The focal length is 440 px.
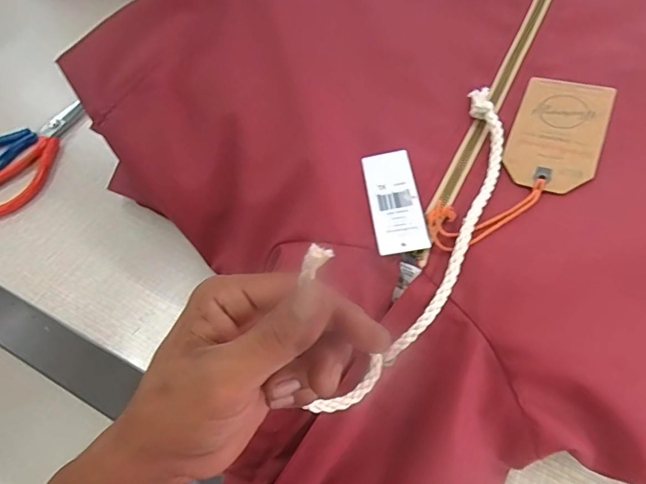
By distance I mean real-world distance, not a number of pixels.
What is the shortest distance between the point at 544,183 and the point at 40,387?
2.331ft

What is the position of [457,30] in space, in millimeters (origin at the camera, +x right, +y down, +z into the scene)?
(110, -174, 363)

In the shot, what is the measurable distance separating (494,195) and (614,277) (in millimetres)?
84

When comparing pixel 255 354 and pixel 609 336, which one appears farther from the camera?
pixel 609 336

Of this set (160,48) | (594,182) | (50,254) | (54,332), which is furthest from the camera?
(54,332)

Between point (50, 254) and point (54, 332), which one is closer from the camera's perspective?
point (50, 254)

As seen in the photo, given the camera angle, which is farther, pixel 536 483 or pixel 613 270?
pixel 536 483

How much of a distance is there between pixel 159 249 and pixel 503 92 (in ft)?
1.034

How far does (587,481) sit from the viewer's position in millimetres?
294

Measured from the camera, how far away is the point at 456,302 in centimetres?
27.4

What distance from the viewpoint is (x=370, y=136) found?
32.6 centimetres

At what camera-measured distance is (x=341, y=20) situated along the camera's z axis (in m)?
0.354

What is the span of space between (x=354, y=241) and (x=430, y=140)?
10.2 cm

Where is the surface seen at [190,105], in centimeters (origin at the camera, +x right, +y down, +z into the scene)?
(-9.8, -10.0, 32.5)

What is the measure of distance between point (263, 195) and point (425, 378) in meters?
0.160

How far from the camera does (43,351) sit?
129.3 centimetres

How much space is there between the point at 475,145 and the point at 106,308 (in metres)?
0.325

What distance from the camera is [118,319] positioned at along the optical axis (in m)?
0.369

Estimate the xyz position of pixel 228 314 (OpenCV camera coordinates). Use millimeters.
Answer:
(-44, 33, 203)

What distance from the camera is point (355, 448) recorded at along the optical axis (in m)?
0.296

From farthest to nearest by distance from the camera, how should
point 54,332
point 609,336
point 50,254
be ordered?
point 54,332 → point 50,254 → point 609,336

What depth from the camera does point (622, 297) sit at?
253 millimetres

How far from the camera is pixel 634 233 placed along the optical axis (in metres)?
0.266
